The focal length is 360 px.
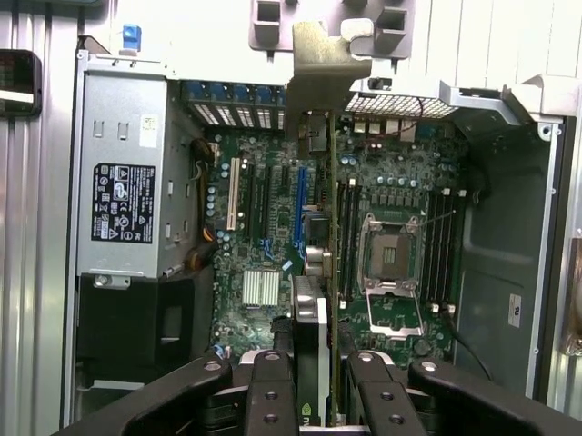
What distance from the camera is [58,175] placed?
451 millimetres

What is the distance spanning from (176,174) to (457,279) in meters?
0.358

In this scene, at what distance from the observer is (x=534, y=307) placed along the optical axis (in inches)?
12.03

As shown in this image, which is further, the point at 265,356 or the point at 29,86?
the point at 29,86

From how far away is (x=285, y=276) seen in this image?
0.444m

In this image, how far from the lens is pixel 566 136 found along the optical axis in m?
0.296

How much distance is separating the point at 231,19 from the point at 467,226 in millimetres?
397

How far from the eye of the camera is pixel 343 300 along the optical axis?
0.443 m

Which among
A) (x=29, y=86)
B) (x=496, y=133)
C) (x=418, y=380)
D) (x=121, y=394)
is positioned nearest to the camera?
(x=418, y=380)

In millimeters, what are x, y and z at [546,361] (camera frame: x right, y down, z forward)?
(222, 121, 306)

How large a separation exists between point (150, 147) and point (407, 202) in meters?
0.301

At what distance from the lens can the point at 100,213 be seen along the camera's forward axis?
0.291 m

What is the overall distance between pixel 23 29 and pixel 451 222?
0.586 meters

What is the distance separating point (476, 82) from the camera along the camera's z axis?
1.513 ft

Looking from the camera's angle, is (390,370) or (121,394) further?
(121,394)

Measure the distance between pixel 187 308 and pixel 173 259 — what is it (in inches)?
1.94

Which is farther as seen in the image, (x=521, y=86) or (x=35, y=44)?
(x=35, y=44)

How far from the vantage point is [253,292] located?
0.440m

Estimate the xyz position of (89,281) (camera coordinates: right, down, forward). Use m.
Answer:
(-0.165, 0.048, 0.293)

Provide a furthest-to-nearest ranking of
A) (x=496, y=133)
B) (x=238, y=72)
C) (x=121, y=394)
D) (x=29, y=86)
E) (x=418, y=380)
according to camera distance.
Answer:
(x=29, y=86), (x=496, y=133), (x=121, y=394), (x=238, y=72), (x=418, y=380)

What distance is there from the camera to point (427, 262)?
448 millimetres

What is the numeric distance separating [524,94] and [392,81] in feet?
0.374

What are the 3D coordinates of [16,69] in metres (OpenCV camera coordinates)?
(-0.335, -0.188, 0.434)
